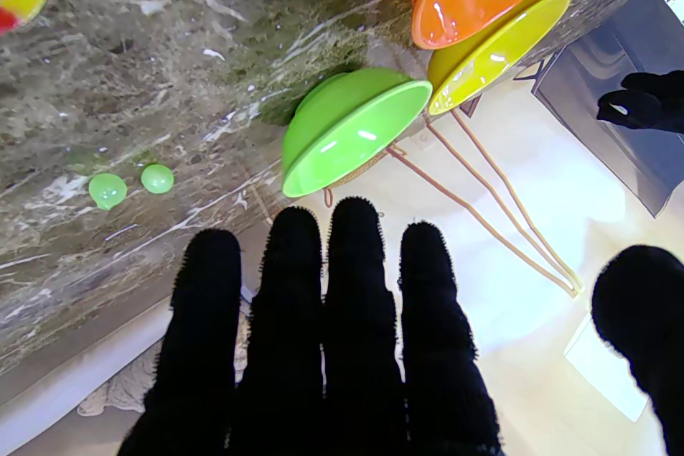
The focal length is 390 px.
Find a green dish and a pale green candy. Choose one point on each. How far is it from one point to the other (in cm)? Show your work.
Green dish: at (358, 110), depth ~ 26.4 cm
Pale green candy: at (105, 184), depth ~ 23.1 cm
Offset across the image ~ 16.1 cm
Depth offset = 26.4 - 23.1 = 3.3 cm
Straight-line distance = sqrt(offset across the image**2 + depth offset**2) = sqrt(16.1**2 + 3.3**2) = 16.4 cm
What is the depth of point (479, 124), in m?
0.872
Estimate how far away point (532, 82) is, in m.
0.973
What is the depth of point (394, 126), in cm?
36.3
